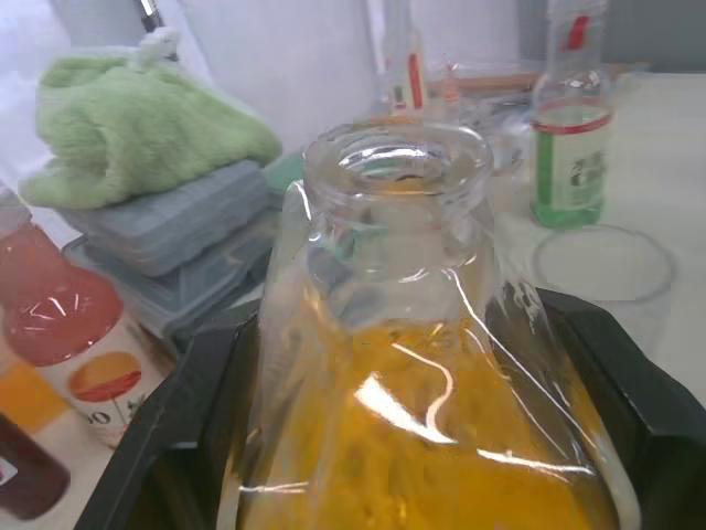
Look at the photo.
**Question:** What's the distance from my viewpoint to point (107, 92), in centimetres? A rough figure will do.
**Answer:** 28 cm

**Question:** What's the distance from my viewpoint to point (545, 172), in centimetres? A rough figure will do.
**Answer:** 38 cm

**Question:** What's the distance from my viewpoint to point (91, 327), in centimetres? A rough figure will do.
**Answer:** 26 cm

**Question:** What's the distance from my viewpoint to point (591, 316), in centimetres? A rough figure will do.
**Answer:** 8 cm

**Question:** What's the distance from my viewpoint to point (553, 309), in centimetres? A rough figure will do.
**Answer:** 8 cm

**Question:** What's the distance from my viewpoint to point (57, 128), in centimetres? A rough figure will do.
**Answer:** 27 cm

